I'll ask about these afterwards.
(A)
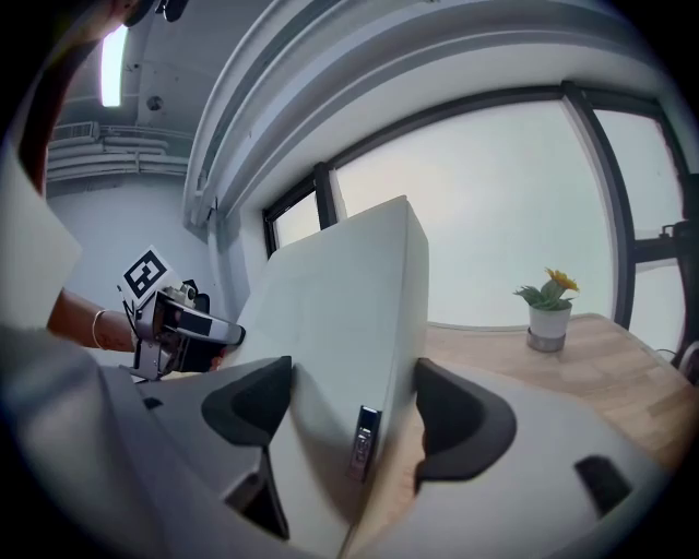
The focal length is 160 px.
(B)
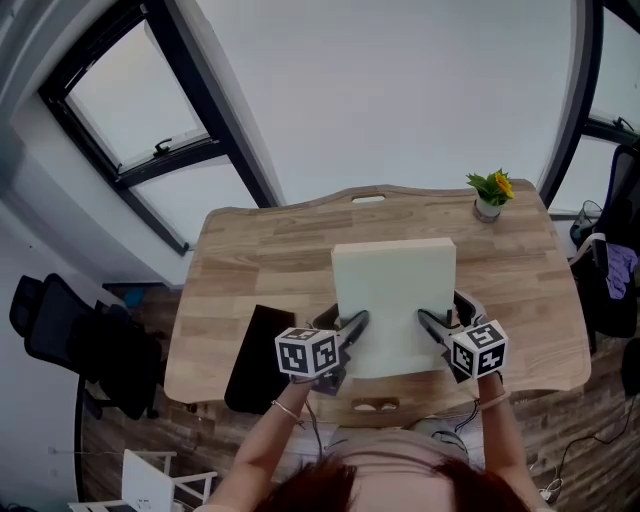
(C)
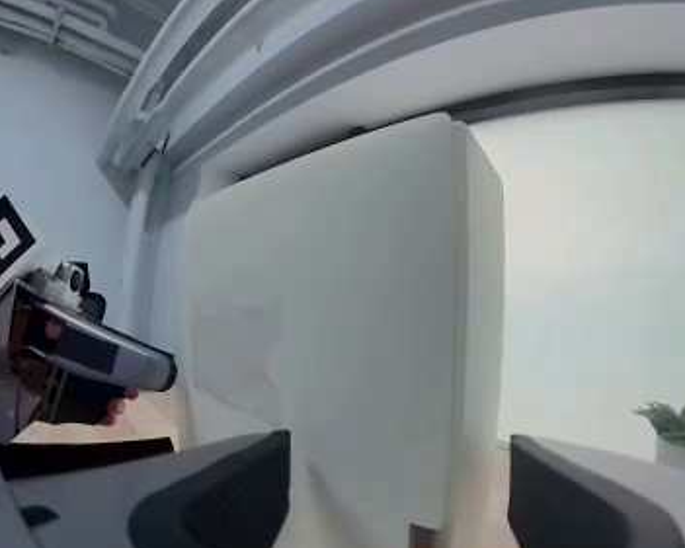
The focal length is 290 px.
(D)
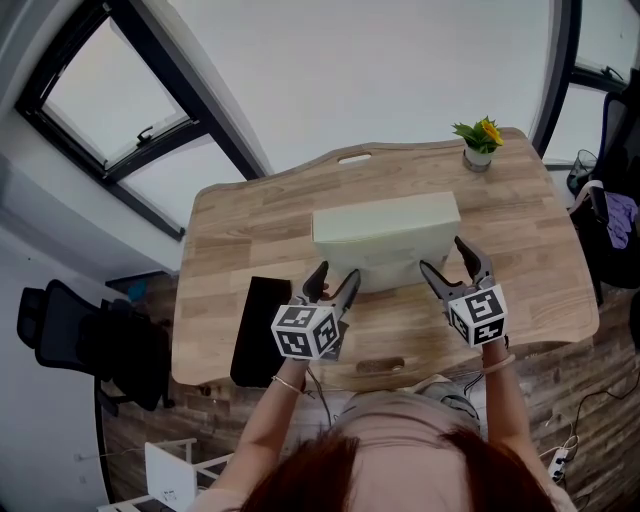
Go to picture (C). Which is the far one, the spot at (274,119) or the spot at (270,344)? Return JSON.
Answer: {"value": "spot at (274,119)"}
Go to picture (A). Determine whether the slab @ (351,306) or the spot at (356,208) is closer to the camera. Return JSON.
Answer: {"value": "slab @ (351,306)"}
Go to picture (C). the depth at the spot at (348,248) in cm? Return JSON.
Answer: {"value_cm": 11.1}
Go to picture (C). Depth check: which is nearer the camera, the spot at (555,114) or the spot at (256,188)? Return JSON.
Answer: {"value": "spot at (256,188)"}
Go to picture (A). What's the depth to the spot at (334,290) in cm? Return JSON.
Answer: {"value_cm": 9.9}
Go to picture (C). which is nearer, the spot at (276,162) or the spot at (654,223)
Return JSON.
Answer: {"value": "spot at (654,223)"}
